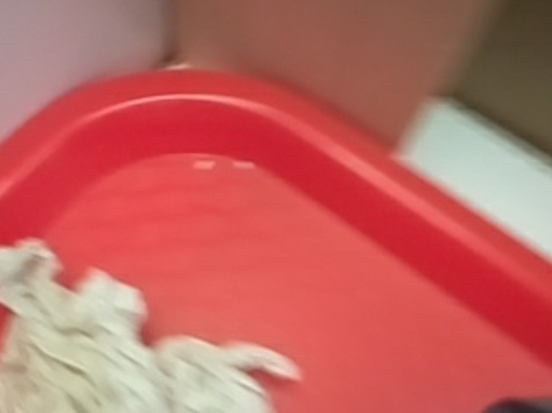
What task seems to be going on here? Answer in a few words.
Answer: Picking up or placing crumpled material
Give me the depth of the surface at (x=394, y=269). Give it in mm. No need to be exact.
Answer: 168 mm
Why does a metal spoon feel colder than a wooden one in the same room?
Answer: Metal conducts heat away from your hand faster than wood does.
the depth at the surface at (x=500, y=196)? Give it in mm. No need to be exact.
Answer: 183 mm
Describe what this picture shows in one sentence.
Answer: A blurry close-up shows a red tray with a raised rim and rounded corner, holding a crumpled off-white wad at the lower left.
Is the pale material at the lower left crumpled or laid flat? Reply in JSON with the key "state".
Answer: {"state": "crumpled"}
